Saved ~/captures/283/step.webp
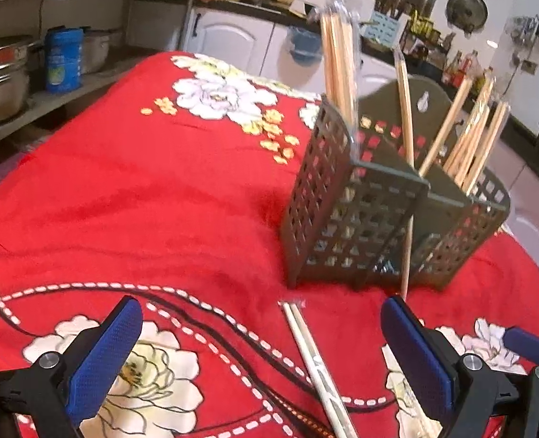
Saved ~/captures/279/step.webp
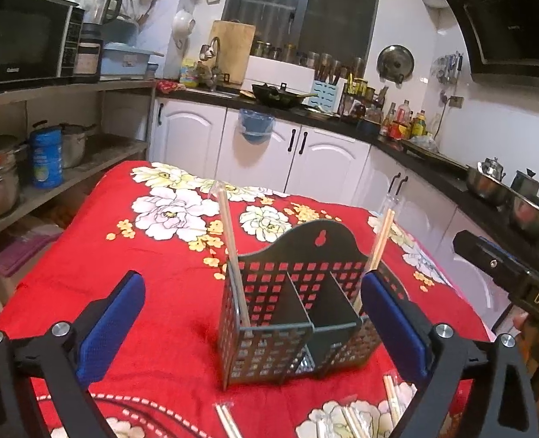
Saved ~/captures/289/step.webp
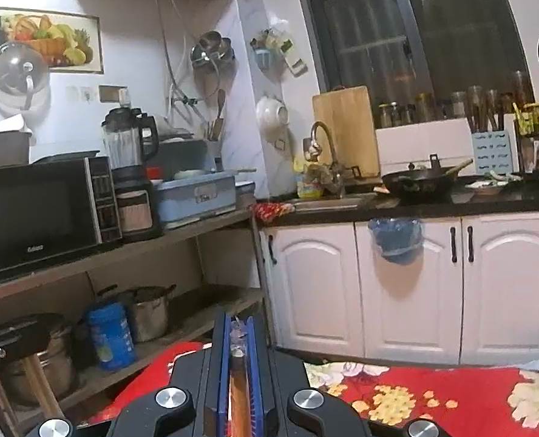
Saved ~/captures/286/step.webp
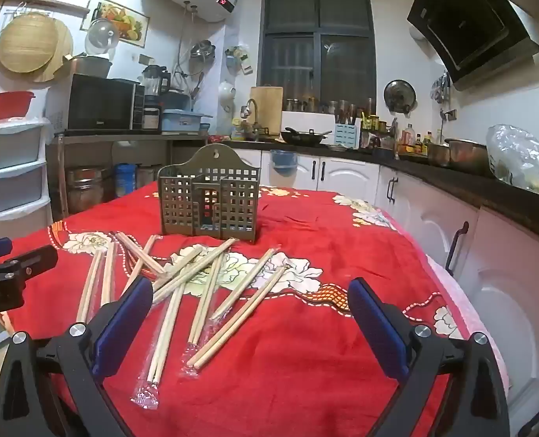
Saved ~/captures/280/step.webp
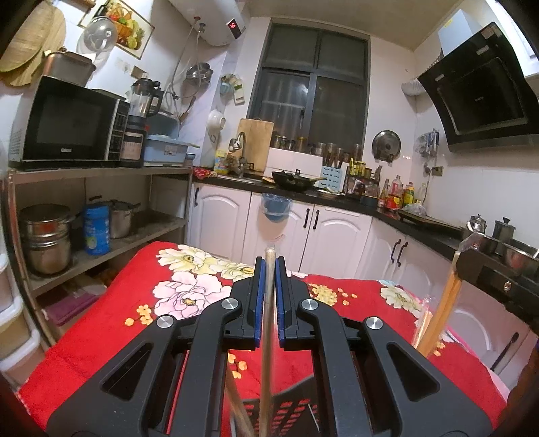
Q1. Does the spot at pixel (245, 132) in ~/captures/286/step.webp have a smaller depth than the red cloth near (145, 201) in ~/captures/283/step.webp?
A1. No

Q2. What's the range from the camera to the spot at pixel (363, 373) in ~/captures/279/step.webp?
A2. 27.1 centimetres

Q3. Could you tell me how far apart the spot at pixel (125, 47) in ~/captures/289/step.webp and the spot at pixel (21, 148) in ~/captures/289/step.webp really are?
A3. 90.2 centimetres

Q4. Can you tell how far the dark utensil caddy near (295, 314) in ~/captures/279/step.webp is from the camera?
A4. 22.9 centimetres

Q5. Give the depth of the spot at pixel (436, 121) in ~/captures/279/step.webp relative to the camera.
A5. 138.2 centimetres

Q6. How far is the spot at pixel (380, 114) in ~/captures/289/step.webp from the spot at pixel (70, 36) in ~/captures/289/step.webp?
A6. 151.5 centimetres

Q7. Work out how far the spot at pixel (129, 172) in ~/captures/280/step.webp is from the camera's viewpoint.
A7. 73.0 centimetres

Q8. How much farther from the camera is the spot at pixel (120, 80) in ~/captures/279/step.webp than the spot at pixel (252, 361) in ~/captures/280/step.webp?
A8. 73.7 centimetres

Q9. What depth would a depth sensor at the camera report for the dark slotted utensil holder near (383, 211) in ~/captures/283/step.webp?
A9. 17.8 centimetres

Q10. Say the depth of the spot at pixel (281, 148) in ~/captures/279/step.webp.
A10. 139.8 centimetres

